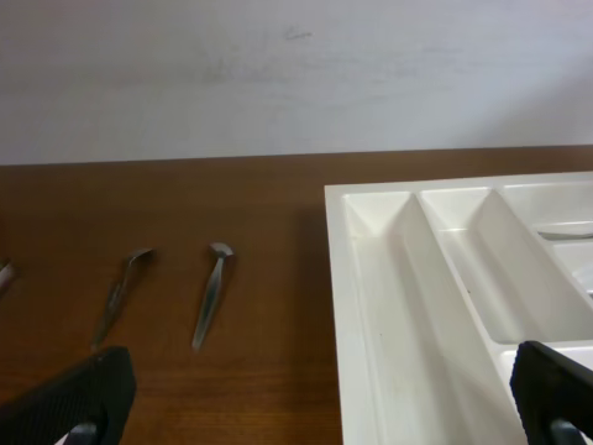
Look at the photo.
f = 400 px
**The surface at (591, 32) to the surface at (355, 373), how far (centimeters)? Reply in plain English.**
The straight-line distance between the surface at (591, 32) and the surface at (355, 373) is 57.6 cm.

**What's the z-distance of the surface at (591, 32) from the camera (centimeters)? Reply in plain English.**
The depth of the surface at (591, 32) is 50.9 cm.

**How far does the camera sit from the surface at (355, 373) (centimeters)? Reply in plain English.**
Measured from the camera, the surface at (355, 373) is 22.3 cm away.

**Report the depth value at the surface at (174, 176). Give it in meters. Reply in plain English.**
Along the camera's viewing axis, the surface at (174, 176) is 0.593 m out.

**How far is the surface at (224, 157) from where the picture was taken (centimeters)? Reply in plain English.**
The distance between the lens and the surface at (224, 157) is 63.9 cm.

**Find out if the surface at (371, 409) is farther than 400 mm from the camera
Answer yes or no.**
no

